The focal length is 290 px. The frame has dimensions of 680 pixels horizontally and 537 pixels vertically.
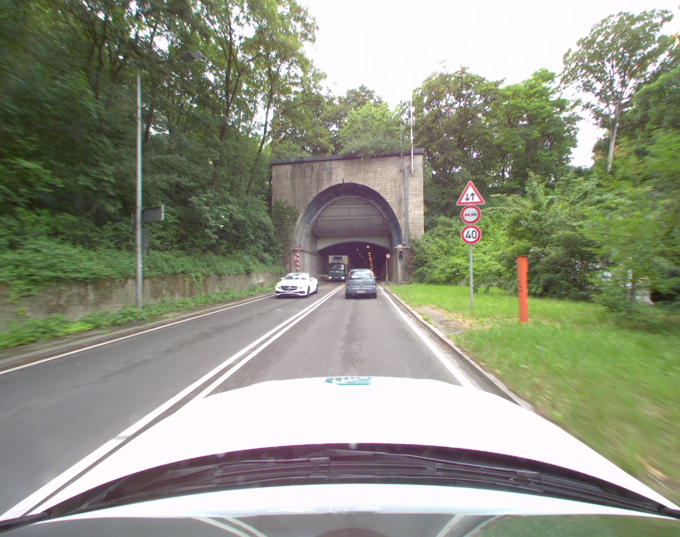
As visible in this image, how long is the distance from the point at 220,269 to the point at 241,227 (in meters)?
5.73

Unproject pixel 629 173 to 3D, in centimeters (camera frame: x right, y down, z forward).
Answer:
(606, -196, 593)

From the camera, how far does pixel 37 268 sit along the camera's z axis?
718 cm

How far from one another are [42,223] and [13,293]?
316 centimetres

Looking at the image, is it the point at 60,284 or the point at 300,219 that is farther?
the point at 300,219

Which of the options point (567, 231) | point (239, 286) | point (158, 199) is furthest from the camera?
point (239, 286)

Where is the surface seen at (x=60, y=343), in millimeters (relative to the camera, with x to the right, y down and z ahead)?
(-5711, 1516, 6067)

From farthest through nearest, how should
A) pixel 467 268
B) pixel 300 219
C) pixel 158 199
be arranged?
pixel 300 219 → pixel 467 268 → pixel 158 199

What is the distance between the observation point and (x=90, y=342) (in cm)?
634

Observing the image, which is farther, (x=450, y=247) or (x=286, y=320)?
(x=450, y=247)

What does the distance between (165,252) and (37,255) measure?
5.65 meters

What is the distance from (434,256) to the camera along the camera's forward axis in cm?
2586

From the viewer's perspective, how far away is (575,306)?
8.23 m

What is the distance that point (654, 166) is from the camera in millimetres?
5667

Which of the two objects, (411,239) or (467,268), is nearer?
(467,268)

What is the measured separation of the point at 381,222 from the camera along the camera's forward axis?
3462 cm

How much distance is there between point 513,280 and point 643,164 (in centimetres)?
827

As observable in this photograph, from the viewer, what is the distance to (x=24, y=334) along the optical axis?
5.84 metres

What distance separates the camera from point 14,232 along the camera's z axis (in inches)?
316

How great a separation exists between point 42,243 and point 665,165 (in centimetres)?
1481

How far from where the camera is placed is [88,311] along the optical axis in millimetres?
8350

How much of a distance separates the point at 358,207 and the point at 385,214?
3793mm

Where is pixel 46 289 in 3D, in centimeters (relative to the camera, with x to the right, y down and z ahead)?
(-729, 51, 737)
